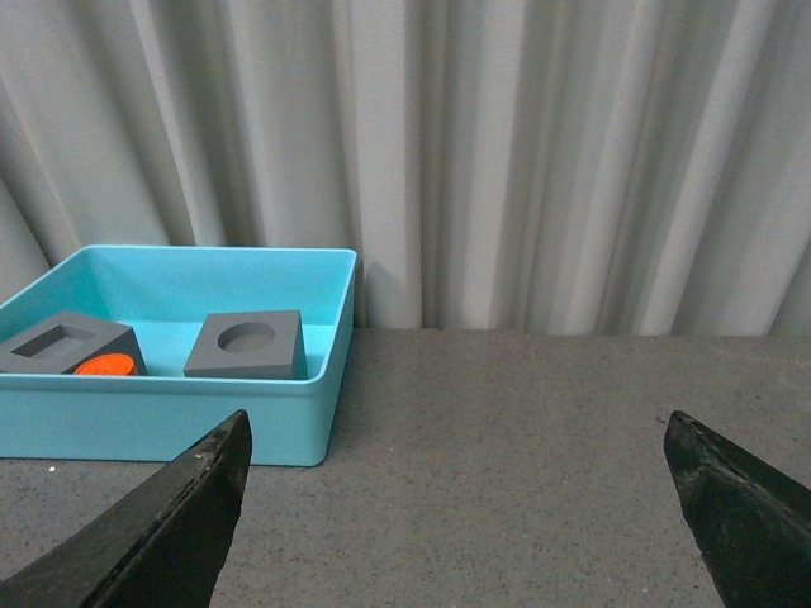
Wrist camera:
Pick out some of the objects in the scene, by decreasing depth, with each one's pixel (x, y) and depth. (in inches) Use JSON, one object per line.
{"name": "blue plastic bin", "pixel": [165, 294], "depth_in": 23.9}
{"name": "gray square block", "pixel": [66, 340], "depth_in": 18.7}
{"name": "gray square block", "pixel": [246, 345], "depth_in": 18.5}
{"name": "orange cylinder", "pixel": [108, 364], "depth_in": 16.6}

